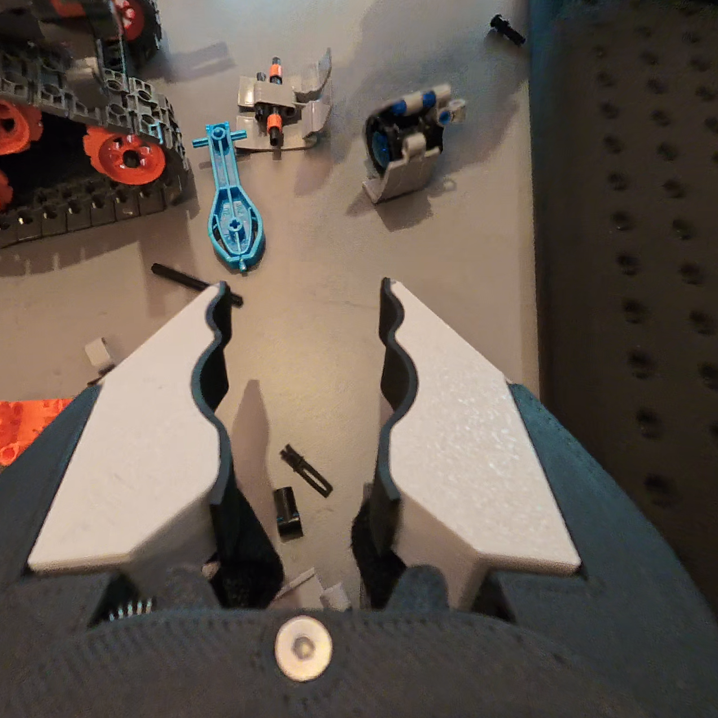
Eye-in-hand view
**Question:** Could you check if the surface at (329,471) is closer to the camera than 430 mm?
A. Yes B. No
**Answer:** A

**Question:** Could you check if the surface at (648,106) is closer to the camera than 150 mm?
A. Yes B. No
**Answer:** B

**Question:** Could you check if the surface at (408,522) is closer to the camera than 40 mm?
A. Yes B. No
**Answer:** B

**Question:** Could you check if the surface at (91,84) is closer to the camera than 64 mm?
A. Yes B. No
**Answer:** B

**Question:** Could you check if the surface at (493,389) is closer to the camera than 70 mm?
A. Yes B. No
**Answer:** B

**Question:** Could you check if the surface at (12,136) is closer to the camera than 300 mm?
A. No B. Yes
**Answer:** B

